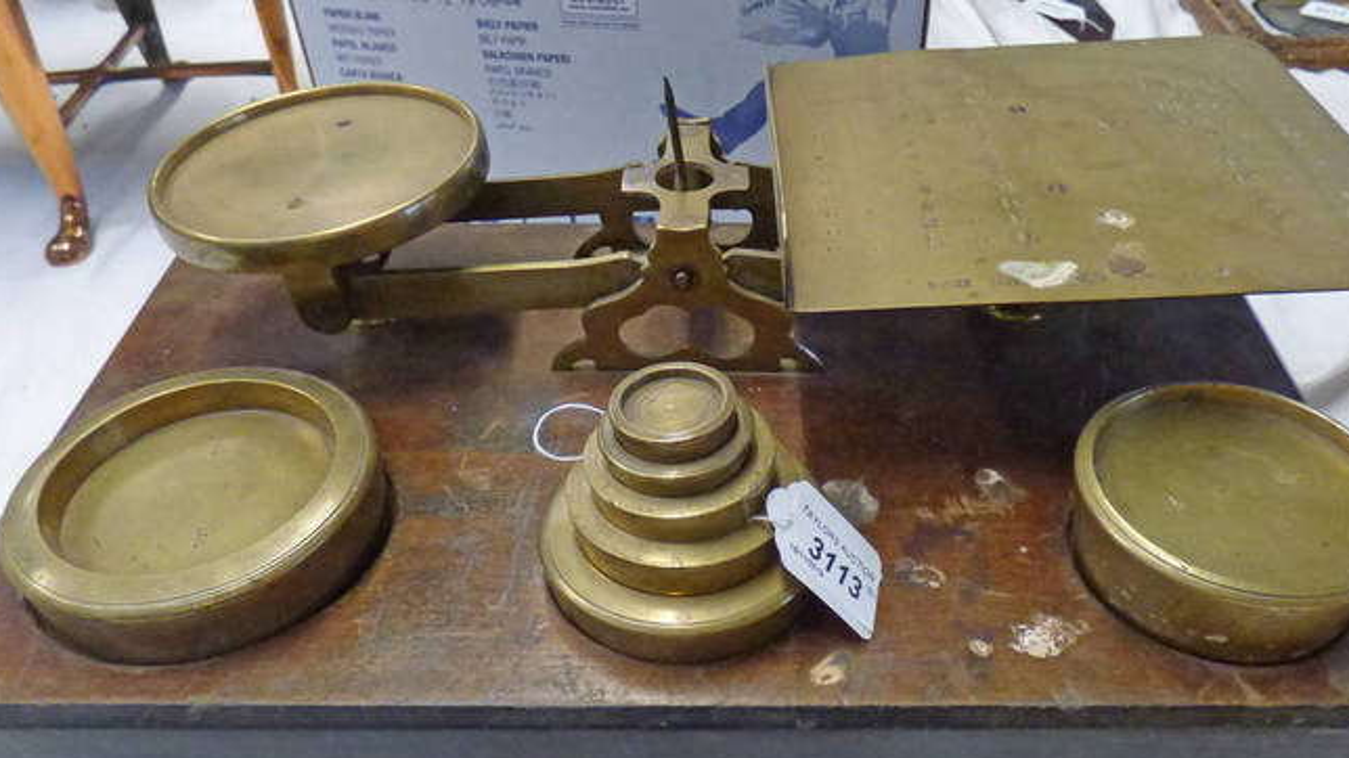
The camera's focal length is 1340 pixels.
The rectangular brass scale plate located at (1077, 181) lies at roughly 383 millimetres from the camera.
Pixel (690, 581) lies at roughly 323 millimetres from the camera.
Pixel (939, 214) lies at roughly 369 millimetres from the camera.
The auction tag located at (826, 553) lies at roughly 325 millimetres from the camera.
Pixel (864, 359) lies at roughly 427 millimetres from the camera.
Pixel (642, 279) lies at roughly 397 millimetres from the camera.
